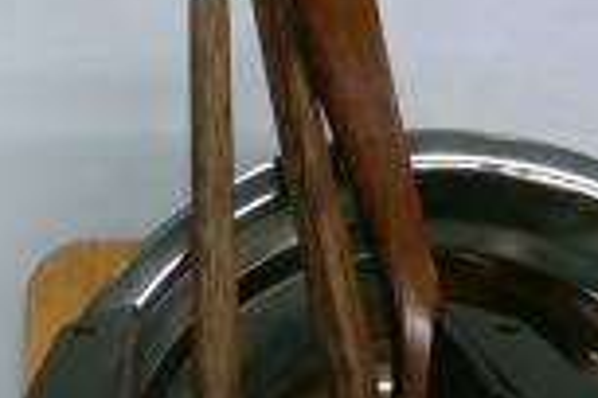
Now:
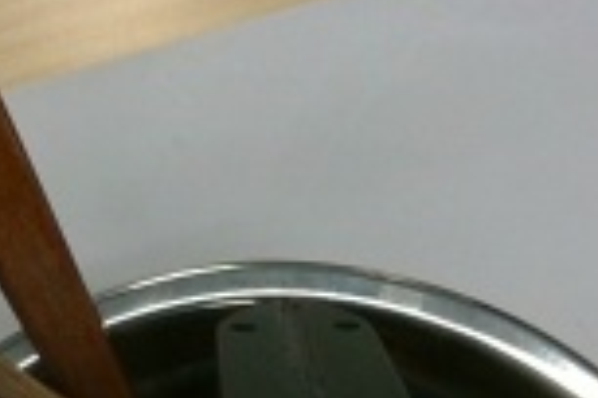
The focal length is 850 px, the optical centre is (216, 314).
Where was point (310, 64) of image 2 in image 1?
[512, 7]
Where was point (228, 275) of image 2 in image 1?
[511, 147]
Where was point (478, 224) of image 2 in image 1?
out of view
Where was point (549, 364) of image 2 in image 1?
out of view
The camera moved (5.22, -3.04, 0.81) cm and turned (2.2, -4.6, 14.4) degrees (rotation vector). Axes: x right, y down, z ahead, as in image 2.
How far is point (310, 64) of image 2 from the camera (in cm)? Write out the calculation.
In image 1: (512, 7)
Lens distortion: small
Without the rotation = (512, 7) rotated by (-2.2, 4.6, -14.4) degrees = (501, -38)
Parallax in x = 501 − 310 = 191 px
Pixels from centre = 501 − 216 = 285 px
Depth = (focal length × move right − pixels from centre × move ahead) ÷ parallax = (850 × 5.22 − 285 × 0.81) ÷ 191 = (4437 − 230.85) ÷ 191 = 4206.15 ÷ 191 = 22.0 cm
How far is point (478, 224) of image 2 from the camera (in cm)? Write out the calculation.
In image 1: out of view, so can't triangulate
Depth ≈ 19.1 cm
